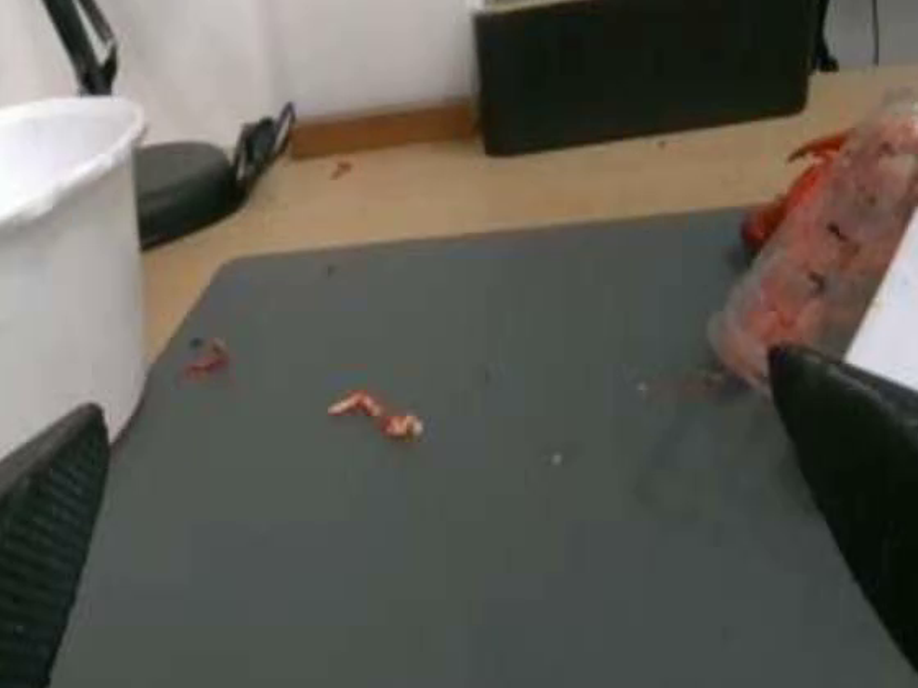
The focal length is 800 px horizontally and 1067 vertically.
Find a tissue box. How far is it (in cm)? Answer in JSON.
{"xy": [713, 48], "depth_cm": 54.4}
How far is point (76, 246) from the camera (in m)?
0.283
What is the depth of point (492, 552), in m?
0.244
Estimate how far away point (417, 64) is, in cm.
63.8
